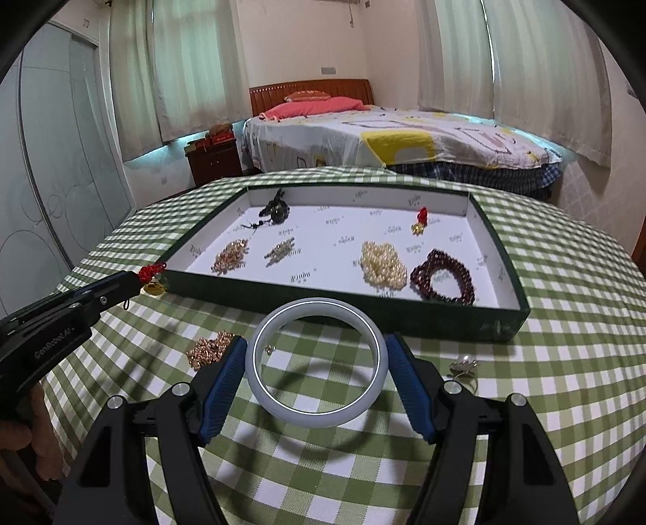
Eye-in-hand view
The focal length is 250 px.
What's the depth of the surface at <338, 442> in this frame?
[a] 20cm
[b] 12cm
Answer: b
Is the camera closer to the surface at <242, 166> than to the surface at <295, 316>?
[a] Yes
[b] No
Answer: b
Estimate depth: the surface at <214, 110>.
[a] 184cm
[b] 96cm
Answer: a
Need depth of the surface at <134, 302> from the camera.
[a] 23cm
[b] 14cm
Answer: a
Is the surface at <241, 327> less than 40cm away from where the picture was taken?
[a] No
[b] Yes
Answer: b
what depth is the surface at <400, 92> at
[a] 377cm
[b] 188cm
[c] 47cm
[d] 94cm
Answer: b
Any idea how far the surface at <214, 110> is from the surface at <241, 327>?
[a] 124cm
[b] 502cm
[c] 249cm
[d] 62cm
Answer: c
